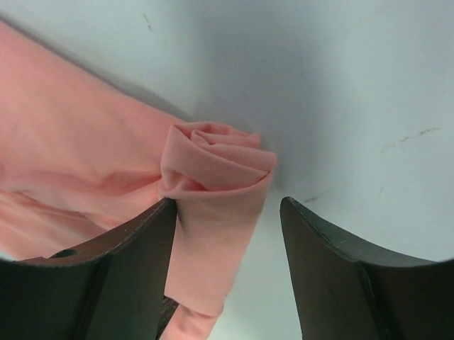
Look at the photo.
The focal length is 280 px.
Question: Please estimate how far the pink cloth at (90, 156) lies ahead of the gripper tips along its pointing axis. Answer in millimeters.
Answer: 36

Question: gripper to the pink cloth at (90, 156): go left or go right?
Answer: left

